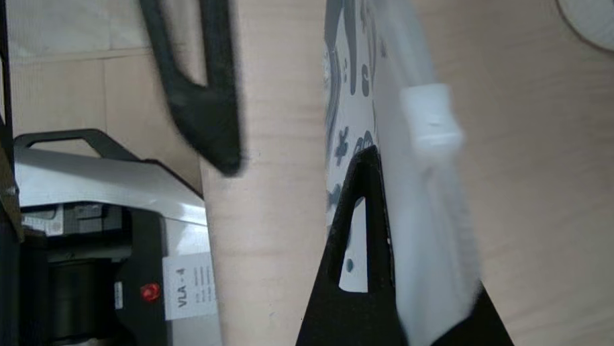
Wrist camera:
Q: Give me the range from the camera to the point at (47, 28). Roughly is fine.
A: The photo places the point at (47, 28) at a depth of 122 centimeters.
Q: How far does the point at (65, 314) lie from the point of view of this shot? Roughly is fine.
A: By my estimate, the point at (65, 314) is 80 centimeters from the camera.
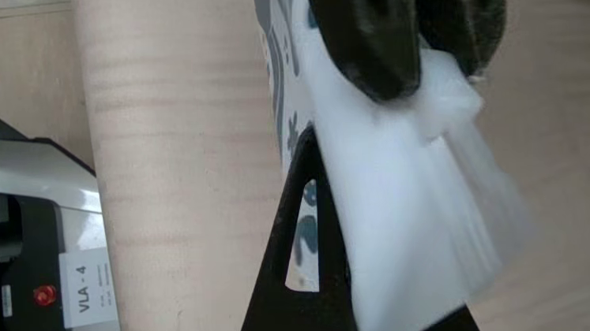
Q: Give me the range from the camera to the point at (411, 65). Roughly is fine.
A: The photo places the point at (411, 65) at a depth of 7 centimeters.
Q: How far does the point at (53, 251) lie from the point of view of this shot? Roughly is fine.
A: By my estimate, the point at (53, 251) is 74 centimeters from the camera.
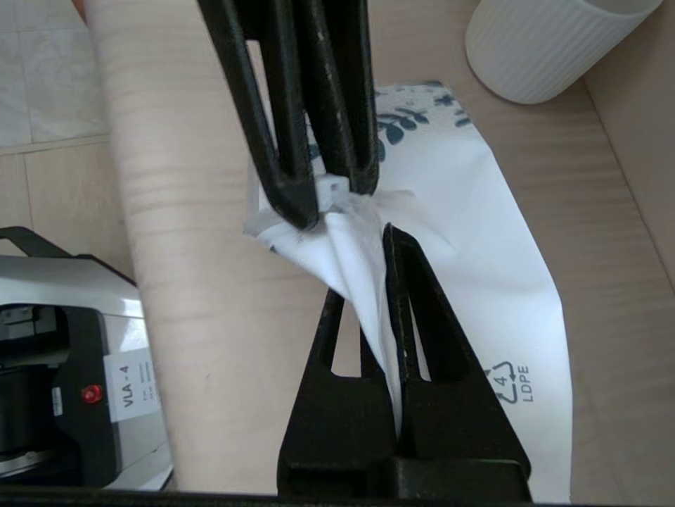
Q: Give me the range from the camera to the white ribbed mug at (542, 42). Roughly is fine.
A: The photo places the white ribbed mug at (542, 42) at a depth of 29 centimeters.
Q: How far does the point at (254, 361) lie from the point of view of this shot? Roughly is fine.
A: By my estimate, the point at (254, 361) is 26 centimeters from the camera.
